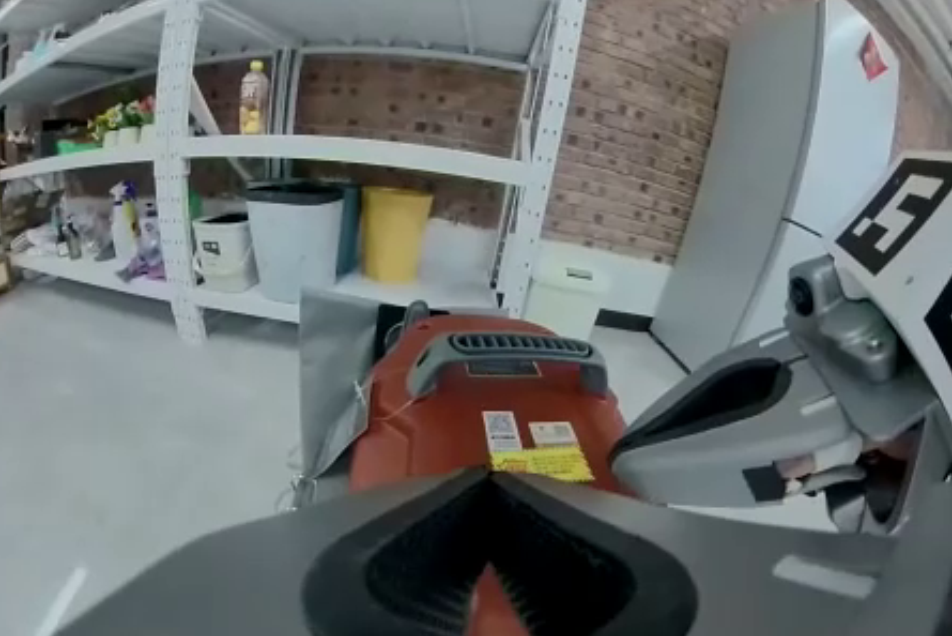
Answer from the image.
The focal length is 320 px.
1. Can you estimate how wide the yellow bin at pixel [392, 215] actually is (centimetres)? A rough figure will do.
19 cm
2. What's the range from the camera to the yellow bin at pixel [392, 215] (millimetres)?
913 mm
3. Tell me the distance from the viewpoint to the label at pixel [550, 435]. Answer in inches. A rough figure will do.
8 in
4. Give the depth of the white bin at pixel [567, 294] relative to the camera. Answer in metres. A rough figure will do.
0.75 m
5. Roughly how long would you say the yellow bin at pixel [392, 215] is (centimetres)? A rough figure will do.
29 cm
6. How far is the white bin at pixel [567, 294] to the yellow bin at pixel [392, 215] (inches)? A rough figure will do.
22 in
